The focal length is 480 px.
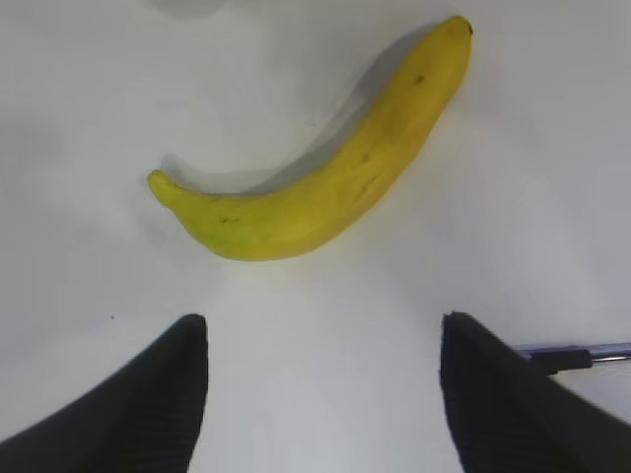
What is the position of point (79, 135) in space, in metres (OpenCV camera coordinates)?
(-0.139, -0.050, 0.288)

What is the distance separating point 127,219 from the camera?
284mm

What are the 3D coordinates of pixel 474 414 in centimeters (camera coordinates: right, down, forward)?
(3.2, 3.9, 9.8)

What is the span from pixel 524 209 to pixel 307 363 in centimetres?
14.9

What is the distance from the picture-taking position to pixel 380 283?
0.901 feet

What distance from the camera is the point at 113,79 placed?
0.945 ft

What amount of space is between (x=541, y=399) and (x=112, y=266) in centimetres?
25.6

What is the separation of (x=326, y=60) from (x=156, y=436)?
0.780ft

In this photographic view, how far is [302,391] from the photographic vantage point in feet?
0.902

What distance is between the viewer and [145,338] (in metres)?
0.281

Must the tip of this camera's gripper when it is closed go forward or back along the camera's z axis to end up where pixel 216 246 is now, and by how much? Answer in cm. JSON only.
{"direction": "forward", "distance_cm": 13.1}

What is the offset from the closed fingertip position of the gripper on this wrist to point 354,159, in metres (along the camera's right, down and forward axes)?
(0.017, -0.062, 0.120)

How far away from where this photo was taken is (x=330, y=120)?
28.0 cm

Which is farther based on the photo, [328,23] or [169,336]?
[328,23]

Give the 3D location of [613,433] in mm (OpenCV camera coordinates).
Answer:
(43, 31, 70)

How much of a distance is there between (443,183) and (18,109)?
25.3 cm

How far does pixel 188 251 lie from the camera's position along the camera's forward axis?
0.281 m

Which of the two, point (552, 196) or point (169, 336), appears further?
point (552, 196)

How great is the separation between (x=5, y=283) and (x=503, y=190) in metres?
0.292

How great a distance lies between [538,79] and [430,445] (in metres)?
0.213

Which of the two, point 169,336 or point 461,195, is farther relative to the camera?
point 461,195

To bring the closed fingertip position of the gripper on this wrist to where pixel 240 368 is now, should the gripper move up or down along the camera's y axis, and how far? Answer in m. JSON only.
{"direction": "down", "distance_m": 0.053}

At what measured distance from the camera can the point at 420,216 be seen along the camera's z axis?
275 millimetres

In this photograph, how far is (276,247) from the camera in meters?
0.245

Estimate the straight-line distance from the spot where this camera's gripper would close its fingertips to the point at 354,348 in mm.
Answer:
160
